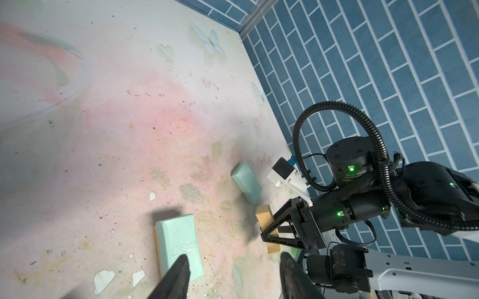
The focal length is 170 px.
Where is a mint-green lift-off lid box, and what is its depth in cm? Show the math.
Position in the image: (177, 241)
Edges: (158, 253), (198, 246)
Size in pixels = √((198 - 158)² + (253 - 246)²) = 41 px
Actual size ≈ 5.1 cm
Distance from the camera = focal length × actual size / size in pixels = 170 × 5.1 / 41 = 21.1 cm
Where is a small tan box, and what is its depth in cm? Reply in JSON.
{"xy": [265, 218], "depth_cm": 31.5}
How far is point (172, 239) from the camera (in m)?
0.216
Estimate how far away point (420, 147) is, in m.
0.483
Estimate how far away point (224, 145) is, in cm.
38.7
